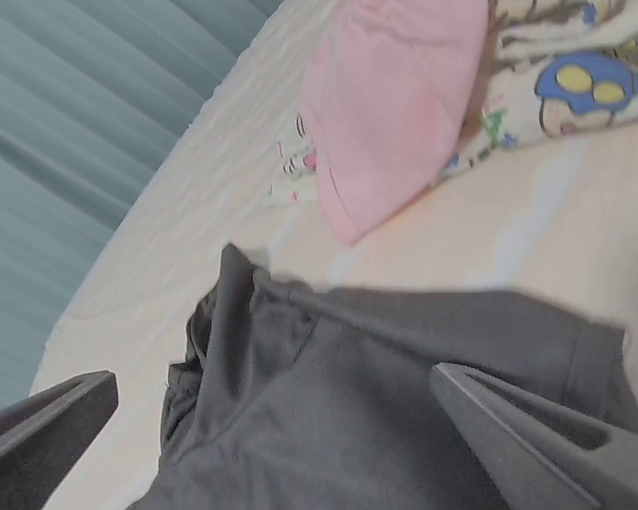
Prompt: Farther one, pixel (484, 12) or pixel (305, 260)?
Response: Pixel (305, 260)

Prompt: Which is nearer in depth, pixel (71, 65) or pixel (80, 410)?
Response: Pixel (80, 410)

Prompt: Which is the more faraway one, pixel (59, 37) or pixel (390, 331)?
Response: Pixel (59, 37)

